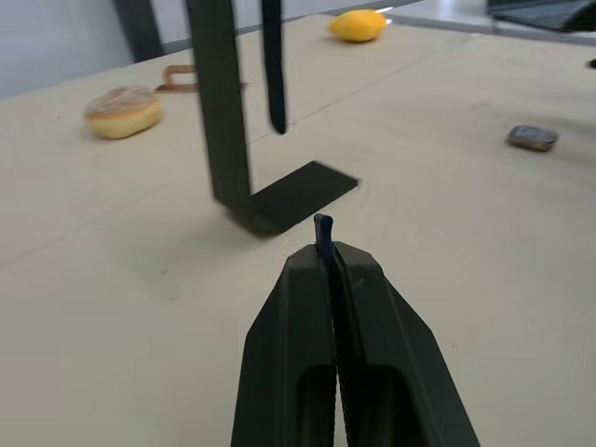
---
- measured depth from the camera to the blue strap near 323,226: 95 millimeters
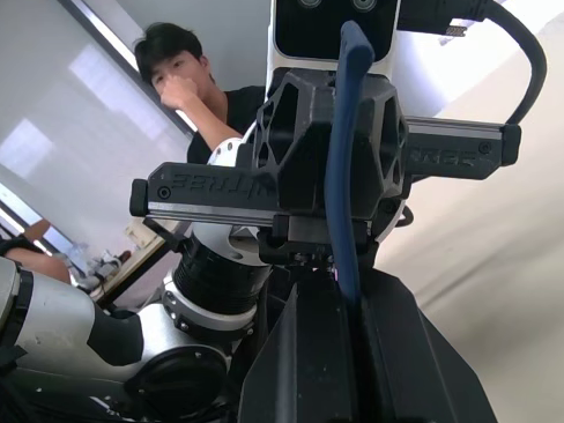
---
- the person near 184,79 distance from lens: 1057 millimeters
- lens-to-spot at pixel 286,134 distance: 115 millimeters
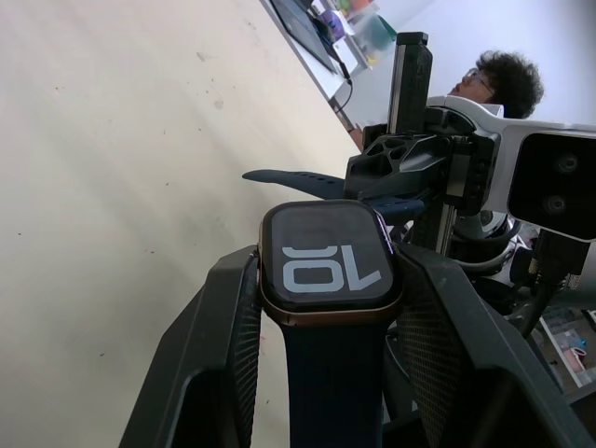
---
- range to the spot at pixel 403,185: 133 millimeters
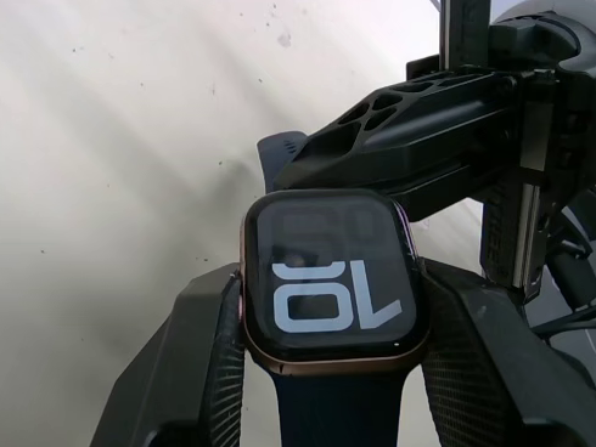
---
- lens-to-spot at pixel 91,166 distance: 177 millimeters
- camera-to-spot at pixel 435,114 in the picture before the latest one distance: 175 millimeters
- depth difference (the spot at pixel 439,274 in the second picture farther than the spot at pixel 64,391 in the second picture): 51 millimeters
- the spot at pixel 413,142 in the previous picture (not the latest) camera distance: 145 millimeters
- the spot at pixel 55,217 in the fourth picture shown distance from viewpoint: 159 millimeters
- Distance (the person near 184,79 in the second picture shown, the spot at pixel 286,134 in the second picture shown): 1007 millimeters
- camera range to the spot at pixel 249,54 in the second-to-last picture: 415 millimeters
